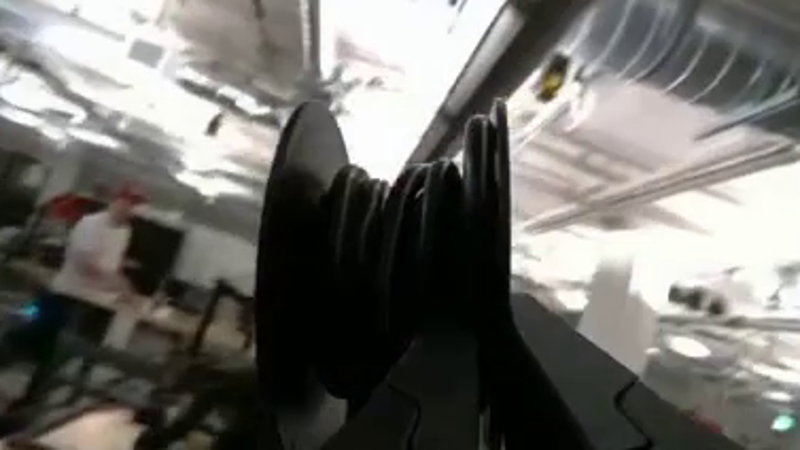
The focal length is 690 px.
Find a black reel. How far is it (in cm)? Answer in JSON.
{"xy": [383, 253], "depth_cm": 11.9}
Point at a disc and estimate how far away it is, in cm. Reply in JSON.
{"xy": [291, 310], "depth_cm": 11.9}
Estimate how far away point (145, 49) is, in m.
5.40
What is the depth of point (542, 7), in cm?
197.3
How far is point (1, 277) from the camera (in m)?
4.88
